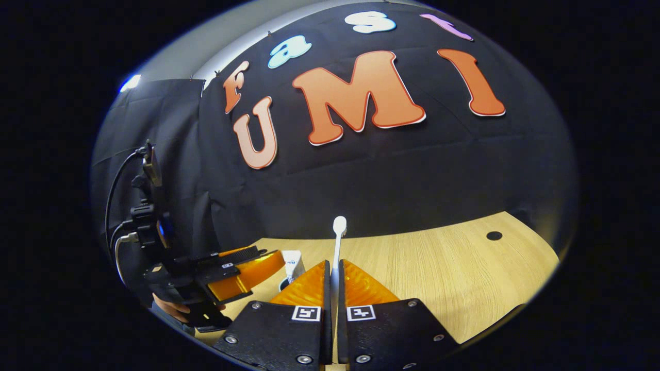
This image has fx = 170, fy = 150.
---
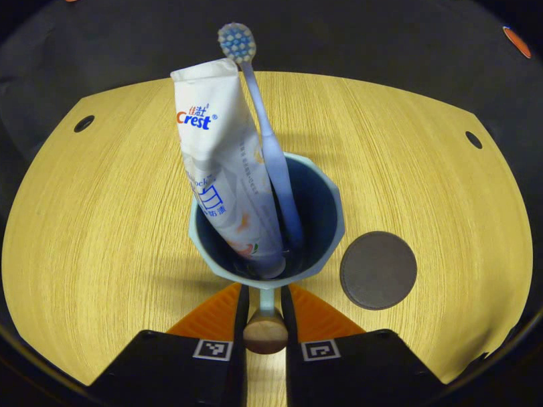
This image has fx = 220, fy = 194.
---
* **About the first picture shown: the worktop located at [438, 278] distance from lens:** 248mm.
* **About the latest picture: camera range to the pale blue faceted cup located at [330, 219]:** 131mm.
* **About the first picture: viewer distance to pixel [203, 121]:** 690mm.
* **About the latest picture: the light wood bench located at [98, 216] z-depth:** 220mm.
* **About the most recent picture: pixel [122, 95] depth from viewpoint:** 352mm.
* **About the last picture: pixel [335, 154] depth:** 276mm.
